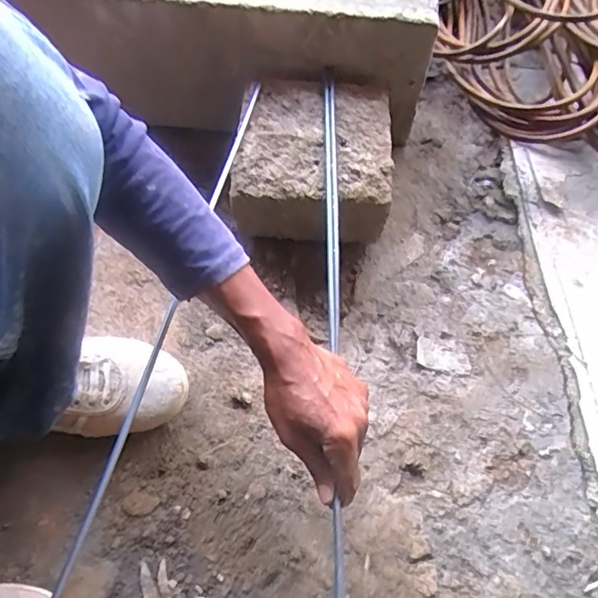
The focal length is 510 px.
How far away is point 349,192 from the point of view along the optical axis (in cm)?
60.8

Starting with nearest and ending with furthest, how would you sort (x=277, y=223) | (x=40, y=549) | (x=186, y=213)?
1. (x=186, y=213)
2. (x=40, y=549)
3. (x=277, y=223)

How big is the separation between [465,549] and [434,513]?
0.143 feet

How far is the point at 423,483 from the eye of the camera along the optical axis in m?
0.555

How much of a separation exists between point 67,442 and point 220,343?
0.201m

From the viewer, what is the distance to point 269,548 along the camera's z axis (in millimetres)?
518

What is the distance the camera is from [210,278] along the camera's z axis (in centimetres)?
43.4

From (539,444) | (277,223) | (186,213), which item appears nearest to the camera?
(186,213)

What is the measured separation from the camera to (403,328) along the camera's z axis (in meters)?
0.655

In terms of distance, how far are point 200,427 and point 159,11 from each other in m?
0.532

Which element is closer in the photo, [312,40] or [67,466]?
[67,466]

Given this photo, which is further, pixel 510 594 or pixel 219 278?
pixel 510 594

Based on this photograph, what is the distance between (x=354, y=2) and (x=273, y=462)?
1.887 ft

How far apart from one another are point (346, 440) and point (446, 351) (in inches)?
9.83

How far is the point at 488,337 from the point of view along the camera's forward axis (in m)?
0.633

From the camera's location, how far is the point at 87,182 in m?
0.226

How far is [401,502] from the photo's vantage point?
55.0 centimetres

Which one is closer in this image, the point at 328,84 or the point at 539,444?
the point at 539,444

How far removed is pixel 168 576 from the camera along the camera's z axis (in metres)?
0.492

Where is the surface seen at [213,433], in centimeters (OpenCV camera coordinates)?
(-9.7, 15.3, 57.6)

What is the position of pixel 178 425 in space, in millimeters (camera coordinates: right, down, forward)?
(-136, 143, 570)

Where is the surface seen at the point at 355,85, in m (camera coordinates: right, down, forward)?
(0.076, -0.288, 0.684)

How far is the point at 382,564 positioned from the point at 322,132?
0.501 m
